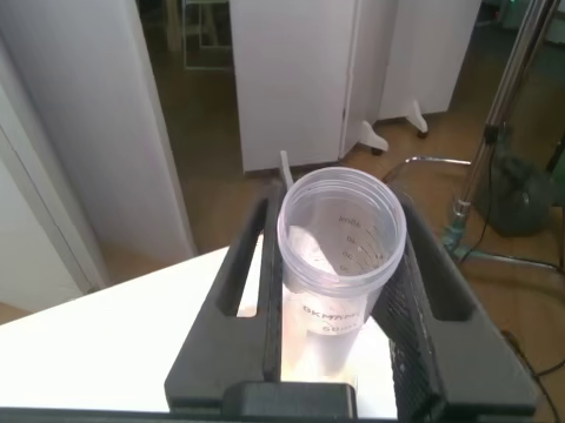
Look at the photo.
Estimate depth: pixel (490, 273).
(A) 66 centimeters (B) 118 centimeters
B
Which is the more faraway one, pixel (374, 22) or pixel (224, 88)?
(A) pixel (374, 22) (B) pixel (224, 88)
B
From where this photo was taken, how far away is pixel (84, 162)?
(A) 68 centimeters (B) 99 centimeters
B
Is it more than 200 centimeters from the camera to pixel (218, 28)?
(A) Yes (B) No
A
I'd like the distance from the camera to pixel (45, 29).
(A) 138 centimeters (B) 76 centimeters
B
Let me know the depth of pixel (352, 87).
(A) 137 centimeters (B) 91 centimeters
A
